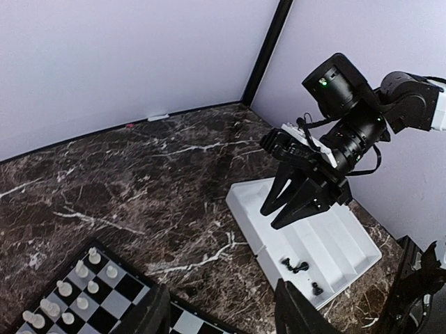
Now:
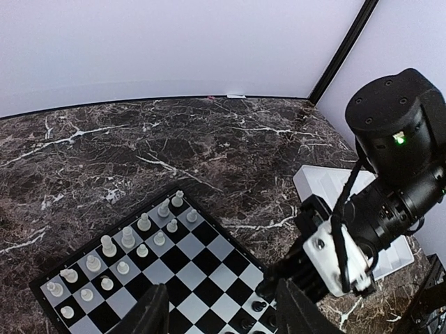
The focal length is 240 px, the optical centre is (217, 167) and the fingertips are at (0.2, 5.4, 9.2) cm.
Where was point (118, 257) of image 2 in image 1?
[47, 327]
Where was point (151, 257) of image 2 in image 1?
[78, 322]
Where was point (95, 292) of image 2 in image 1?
out of view
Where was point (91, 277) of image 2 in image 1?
out of view
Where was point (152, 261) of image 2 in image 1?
[80, 326]
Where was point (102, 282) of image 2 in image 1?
out of view
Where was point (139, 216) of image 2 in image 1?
[60, 280]
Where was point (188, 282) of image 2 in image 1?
out of view
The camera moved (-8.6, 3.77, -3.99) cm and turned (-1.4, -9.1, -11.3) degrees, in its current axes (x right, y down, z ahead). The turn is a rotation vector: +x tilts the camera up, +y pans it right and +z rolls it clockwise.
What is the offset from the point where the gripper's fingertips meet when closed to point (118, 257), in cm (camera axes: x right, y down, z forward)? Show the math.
Same point in image 1: (47, 327)
Lens distortion: too large to triangulate
Estimated depth ≈ 28.5 cm
Right of the camera ≈ -13.2 cm
Down from the camera ≈ 11.9 cm
From the fingertips = (right, down, depth) - fingertips = (-13.2, 11.9, 28.5) - (0.2, 5.4, 9.2) = (-13.4, 6.5, 19.3) cm
Would closing now pinch that exact spot? no
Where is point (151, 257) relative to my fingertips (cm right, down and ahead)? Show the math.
Same point in image 1: (78, 322)
Lens distortion: too large to triangulate
Estimated depth ≈ 30.0 cm
Right of the camera ≈ -8.8 cm
Down from the camera ≈ 12.0 cm
From the fingertips = (right, down, depth) - fingertips = (-8.8, 12.0, 30.0) - (0.2, 5.4, 9.2) = (-9.0, 6.6, 20.8) cm
Would closing now pinch that exact spot? no
